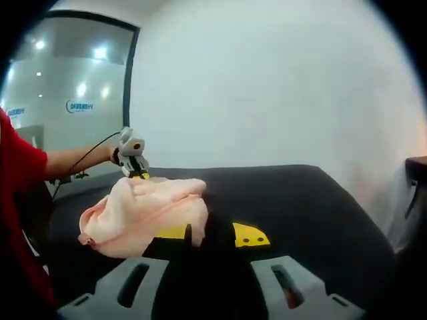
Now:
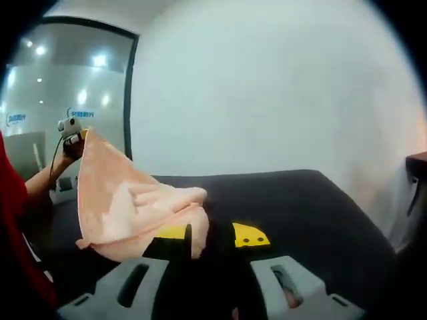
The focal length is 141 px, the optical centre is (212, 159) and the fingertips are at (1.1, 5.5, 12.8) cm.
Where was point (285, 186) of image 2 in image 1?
[285, 181]
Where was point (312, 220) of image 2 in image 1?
[312, 216]
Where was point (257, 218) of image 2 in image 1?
[257, 212]
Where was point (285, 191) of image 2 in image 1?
[284, 185]
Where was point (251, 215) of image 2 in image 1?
[251, 208]
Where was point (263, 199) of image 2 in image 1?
[262, 192]
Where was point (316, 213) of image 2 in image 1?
[316, 209]
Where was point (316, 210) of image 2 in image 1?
[316, 206]
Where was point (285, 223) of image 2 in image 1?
[284, 218]
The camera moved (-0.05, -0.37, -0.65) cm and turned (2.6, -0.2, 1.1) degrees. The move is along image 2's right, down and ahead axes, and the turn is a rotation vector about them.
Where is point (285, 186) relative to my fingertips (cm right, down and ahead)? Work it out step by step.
In image 1: (285, 181)
Lens distortion: too large to triangulate
Depth by eye ≈ 32.7 cm
Right of the camera ≈ 19.0 cm
Down from the camera ≈ 7.0 cm
From the fingertips = (right, down, depth) - fingertips = (19.0, 7.0, 32.7) - (1.1, 5.5, 12.8) = (17.9, 1.5, 19.9) cm
Between the fingers? no
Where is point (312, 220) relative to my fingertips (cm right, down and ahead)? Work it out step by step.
In image 1: (312, 216)
Lens distortion: too large to triangulate
Depth by eye ≈ 14.9 cm
Right of the camera ≈ 14.1 cm
Down from the camera ≈ 8.6 cm
From the fingertips = (right, down, depth) - fingertips = (14.1, 8.6, 14.9) - (1.1, 5.5, 12.8) = (13.0, 3.1, 2.1) cm
Between the fingers? no
